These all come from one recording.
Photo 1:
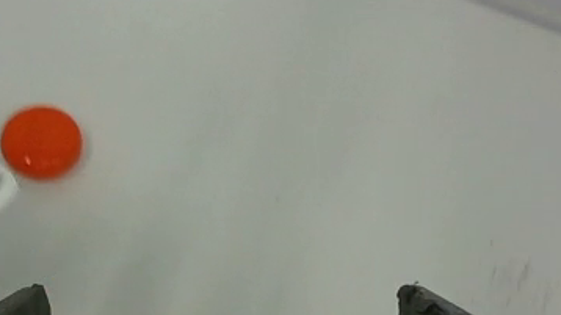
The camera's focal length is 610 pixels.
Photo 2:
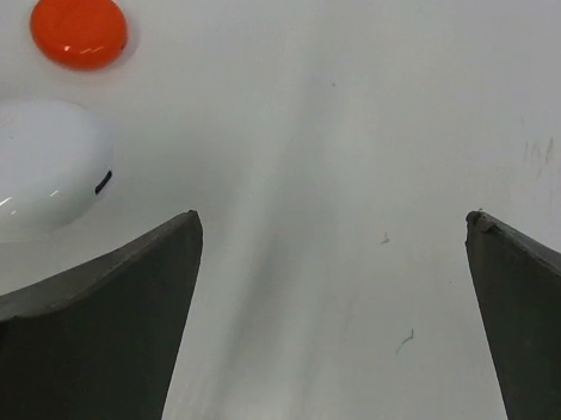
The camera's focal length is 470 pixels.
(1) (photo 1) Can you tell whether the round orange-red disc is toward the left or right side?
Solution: left
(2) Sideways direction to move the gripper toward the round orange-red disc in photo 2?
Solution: left
